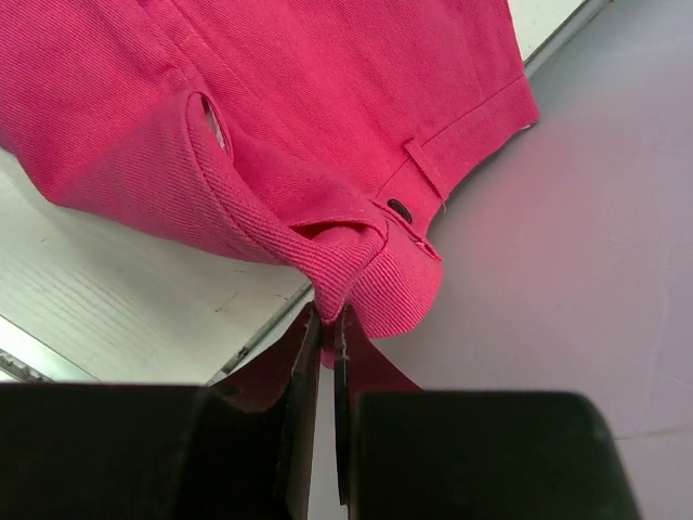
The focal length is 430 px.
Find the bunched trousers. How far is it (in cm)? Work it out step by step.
Position in the image: (271, 98)
Edge pixels: (25, 169), (471, 169)
Apparent span = 471 - 25 = 446 px
Real span ≈ 29.1 cm
Depth = focal length · real span / apparent span = 430 · 29.1 / 446 = 28.1 cm
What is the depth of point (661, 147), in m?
0.252
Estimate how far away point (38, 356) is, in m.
0.249
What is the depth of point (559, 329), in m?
0.215
